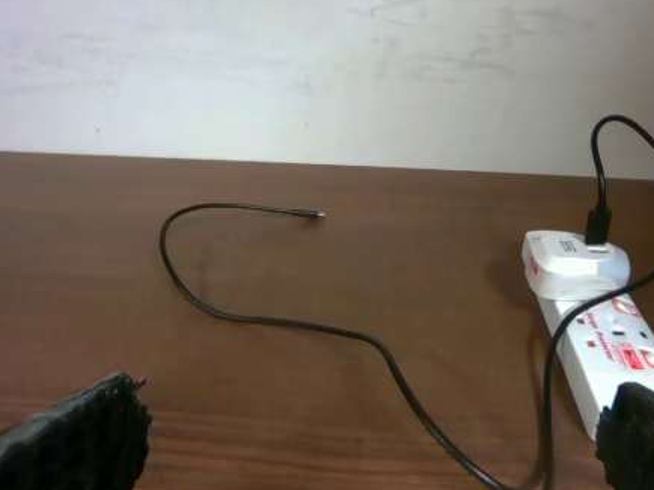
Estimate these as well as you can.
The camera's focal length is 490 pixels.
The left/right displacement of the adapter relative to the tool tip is six inches to the right.
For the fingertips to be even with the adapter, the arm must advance nine inches.
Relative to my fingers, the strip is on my right.
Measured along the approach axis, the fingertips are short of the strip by seven inches.
